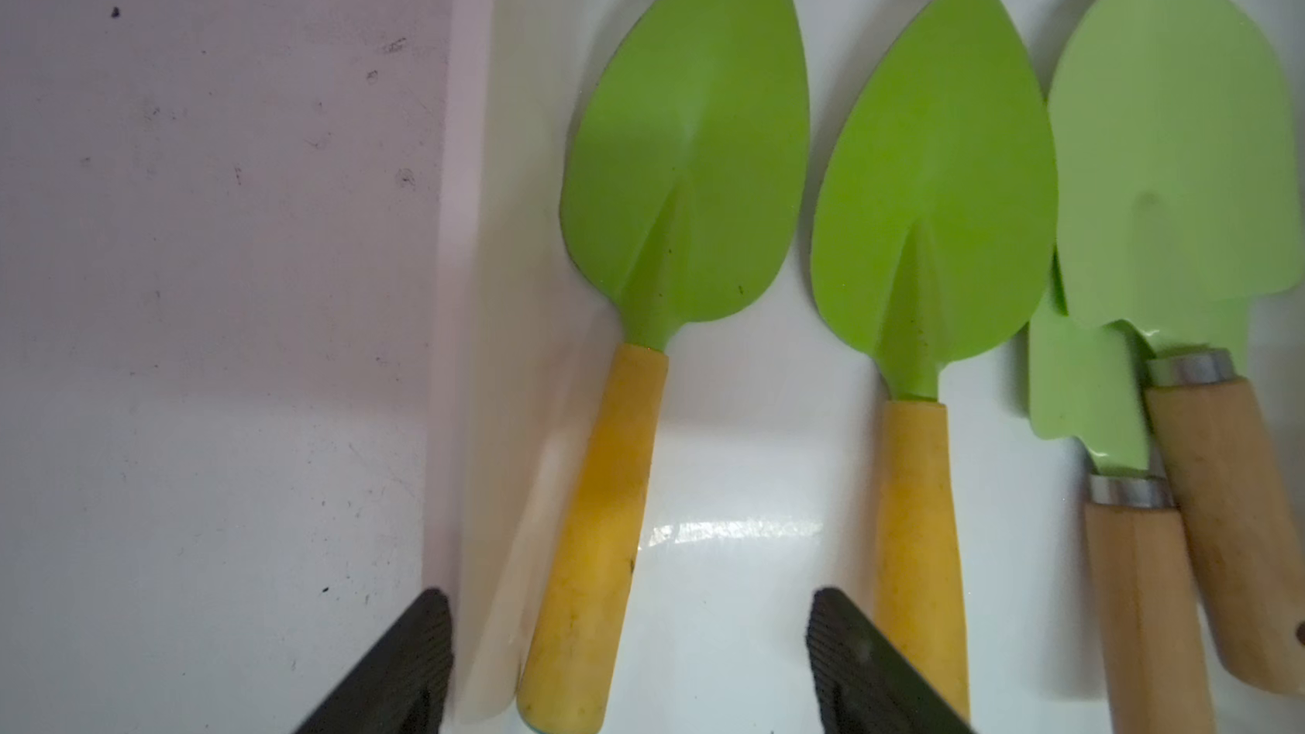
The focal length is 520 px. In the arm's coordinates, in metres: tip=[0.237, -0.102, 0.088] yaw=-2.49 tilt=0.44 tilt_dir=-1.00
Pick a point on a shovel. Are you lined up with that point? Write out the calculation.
Shovel: at (684, 175)
Spot straight below the gripper: (621, 523)
Error right in the image ≈ 0.019 m
Error up in the image ≈ 0.090 m
Image right, in the arm's axes = (cos(yaw), sin(yaw)) = (cos(-2.49), sin(-2.49)) = (-0.795, -0.606)
Image up, in the arm's axes = (-sin(yaw), cos(yaw)) = (0.606, -0.795)
Move = error right * image right + error up * image up = 0.019 * (-0.795, -0.606) + 0.090 * (0.606, -0.795) = (0.039, -0.083) m
Target = tip + move = (0.237, -0.102) + (0.039, -0.083) = (0.276, -0.185) m
Length of the move = sqrt(0.039^2 + (-0.083)^2) = 0.092 m
Lined up (within 0.02 m)? 0.092 >= 0.02, so no
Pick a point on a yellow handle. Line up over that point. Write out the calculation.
Yellow handle: at (576, 637)
Spot straight below the gripper: (621, 523)
Error right in the image ≈ -0.012 m
Error up in the image ≈ -0.026 m
Image right, in the arm's axes = (cos(yaw), sin(yaw)) = (cos(-2.49), sin(-2.49)) = (-0.795, -0.606)
Image up, in the arm's axes = (-sin(yaw), cos(yaw)) = (0.606, -0.795)
Move = error right * image right + error up * image up = -0.012 * (-0.795, -0.606) + (-0.026) * (0.606, -0.795) = (-0.006, 0.028) m
Target = tip + move = (0.237, -0.102) + (-0.006, 0.028) = (0.231, -0.074) m
Length of the move = sqrt((-0.006)^2 + 0.028^2) = 0.029 m
Already lined up (within 0.02 m)? 0.029 >= 0.02, so no
